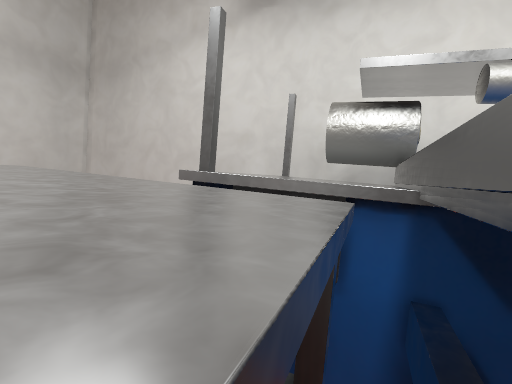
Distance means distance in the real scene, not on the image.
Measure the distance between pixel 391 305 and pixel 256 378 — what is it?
1.182 metres

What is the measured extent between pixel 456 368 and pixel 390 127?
1.371 meters

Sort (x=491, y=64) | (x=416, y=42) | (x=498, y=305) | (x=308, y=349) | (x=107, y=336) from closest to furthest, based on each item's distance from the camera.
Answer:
1. (x=107, y=336)
2. (x=308, y=349)
3. (x=498, y=305)
4. (x=491, y=64)
5. (x=416, y=42)

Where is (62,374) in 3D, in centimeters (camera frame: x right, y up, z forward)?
(-5.2, -4.9, 7.6)

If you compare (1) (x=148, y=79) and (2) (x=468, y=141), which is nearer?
(2) (x=468, y=141)

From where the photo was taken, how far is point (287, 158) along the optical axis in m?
2.736

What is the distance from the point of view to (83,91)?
4.468 m

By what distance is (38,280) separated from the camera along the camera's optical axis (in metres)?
0.131

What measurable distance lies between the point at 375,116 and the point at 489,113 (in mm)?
1435

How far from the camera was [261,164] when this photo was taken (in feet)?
11.354

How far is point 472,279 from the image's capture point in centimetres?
98.5

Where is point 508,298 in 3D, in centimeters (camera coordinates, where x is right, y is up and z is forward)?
(85.9, -36.2, 94.9)

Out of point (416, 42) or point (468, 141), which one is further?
point (416, 42)

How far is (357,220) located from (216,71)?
0.960m

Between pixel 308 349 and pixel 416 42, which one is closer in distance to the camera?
pixel 308 349

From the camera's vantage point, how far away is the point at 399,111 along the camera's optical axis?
1.730 metres

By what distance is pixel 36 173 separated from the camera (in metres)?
0.829

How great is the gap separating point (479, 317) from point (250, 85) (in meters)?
3.178

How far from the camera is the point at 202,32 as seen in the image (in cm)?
371.2

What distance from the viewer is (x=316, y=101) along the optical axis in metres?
3.181

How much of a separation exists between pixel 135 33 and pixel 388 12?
3.438m

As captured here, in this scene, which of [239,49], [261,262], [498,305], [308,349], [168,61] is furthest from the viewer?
[168,61]

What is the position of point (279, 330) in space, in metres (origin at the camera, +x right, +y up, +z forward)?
(0.010, -0.061, 0.122)
